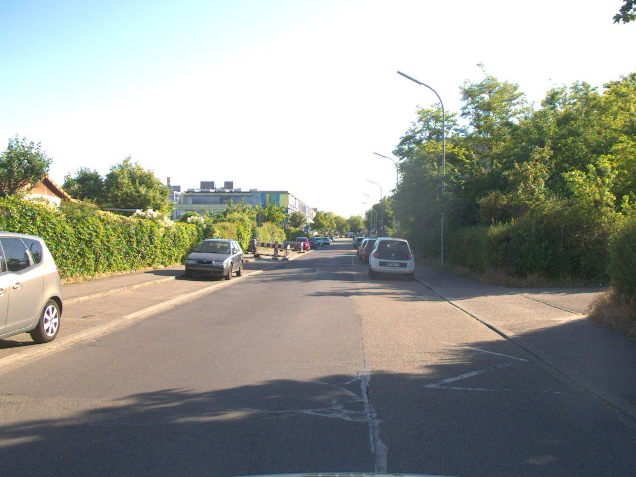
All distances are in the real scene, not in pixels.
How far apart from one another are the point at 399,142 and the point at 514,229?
2159 centimetres

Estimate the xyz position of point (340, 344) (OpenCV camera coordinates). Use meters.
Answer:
(0.31, 1.41, 9.00)

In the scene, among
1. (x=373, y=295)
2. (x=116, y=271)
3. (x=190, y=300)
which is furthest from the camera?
(x=116, y=271)

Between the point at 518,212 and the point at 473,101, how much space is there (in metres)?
22.0

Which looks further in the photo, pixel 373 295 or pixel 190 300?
pixel 373 295

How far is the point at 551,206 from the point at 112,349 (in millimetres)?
15863

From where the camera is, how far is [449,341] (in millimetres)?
9588

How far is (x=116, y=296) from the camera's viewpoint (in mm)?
16175

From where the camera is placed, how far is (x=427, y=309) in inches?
570

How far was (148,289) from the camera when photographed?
60.7 feet

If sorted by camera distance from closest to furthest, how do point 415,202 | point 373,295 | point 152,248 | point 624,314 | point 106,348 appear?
point 106,348 < point 624,314 < point 373,295 < point 152,248 < point 415,202

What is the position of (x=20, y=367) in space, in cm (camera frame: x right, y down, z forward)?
(-343, 141, 741)

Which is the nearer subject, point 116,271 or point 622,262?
point 622,262

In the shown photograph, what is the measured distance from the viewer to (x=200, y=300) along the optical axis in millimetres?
15871

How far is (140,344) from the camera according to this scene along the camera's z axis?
8.87 meters

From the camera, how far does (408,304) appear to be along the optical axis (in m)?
15.3

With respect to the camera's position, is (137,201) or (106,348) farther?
(137,201)

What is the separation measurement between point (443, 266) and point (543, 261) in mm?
10622

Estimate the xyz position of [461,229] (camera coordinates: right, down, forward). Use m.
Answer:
(6.58, -0.40, 29.36)

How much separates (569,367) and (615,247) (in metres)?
3.96

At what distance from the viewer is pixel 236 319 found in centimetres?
1172

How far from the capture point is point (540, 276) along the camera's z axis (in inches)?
783

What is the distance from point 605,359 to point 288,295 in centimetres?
939
